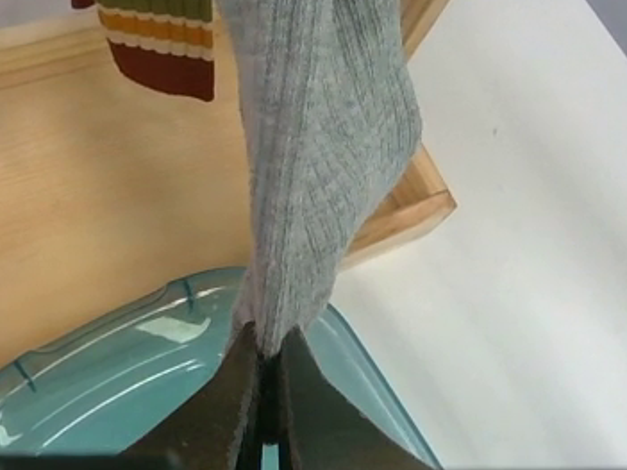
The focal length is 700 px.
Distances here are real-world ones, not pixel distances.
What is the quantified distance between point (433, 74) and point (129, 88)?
0.883 feet

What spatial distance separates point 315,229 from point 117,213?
1.249ft

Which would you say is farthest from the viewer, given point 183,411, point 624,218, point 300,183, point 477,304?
point 624,218

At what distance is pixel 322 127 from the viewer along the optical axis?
0.13 meters

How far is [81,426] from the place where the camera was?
1.407ft

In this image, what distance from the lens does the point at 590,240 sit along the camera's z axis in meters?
0.61

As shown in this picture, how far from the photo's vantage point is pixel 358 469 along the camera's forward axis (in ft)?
0.26

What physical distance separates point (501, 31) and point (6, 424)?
21.76 inches

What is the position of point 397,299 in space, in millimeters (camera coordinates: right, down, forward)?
(63, 49, 533)

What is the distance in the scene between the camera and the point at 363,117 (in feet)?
0.47

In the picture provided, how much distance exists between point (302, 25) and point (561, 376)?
492 mm

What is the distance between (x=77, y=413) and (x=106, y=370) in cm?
4.0

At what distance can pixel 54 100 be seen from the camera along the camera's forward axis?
50.7cm

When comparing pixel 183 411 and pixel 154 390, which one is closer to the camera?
pixel 183 411

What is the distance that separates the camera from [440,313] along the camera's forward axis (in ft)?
1.77

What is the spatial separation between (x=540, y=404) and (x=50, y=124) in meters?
0.42

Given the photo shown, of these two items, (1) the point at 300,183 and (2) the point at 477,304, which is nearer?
(1) the point at 300,183

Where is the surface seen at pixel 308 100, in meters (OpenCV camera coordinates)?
(-0.001, -0.023, 0.123)

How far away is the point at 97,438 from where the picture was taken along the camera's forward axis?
43.0 centimetres

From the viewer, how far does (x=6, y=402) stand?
1.151 ft

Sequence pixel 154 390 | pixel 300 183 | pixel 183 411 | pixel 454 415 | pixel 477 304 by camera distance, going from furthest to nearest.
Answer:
pixel 477 304 > pixel 454 415 > pixel 154 390 > pixel 300 183 > pixel 183 411

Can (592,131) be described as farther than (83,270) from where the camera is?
Yes

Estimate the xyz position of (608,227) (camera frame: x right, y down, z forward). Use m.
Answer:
(0.255, -0.006, 0.621)
